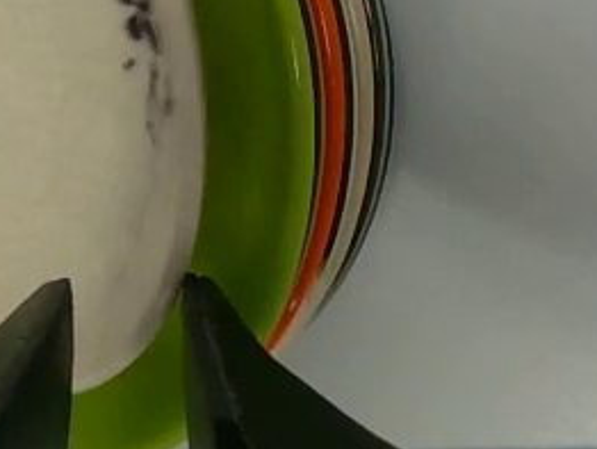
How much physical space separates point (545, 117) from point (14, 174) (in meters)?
0.104

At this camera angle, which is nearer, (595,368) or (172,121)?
(172,121)

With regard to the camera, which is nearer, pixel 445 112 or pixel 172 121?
pixel 172 121

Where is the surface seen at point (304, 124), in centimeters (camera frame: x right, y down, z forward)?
(0.1, -1.6, 14.5)

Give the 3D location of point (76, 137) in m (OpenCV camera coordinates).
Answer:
(-0.041, -0.016, 0.163)

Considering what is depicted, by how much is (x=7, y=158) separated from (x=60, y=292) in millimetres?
52

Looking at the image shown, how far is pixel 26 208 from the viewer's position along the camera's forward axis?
0.576ft

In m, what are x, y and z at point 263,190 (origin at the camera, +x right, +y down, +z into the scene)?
(-0.006, -0.006, 0.151)

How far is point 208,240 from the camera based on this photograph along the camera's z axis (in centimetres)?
16.0

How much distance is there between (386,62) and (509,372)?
2.69 inches

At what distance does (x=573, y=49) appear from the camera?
0.576 feet

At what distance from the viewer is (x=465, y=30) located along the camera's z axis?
184mm

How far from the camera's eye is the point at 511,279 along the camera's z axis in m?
0.190

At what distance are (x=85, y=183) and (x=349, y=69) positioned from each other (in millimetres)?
52

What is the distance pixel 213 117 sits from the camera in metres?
0.152

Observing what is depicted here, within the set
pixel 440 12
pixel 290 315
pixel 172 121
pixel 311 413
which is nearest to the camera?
pixel 311 413

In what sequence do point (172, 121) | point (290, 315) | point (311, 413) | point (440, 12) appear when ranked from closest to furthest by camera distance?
point (311, 413) < point (172, 121) < point (290, 315) < point (440, 12)

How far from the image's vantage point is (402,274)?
0.201 m

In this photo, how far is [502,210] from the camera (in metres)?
0.188

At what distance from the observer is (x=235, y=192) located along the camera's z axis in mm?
154

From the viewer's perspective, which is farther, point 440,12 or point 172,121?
point 440,12

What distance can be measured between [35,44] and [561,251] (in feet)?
0.358
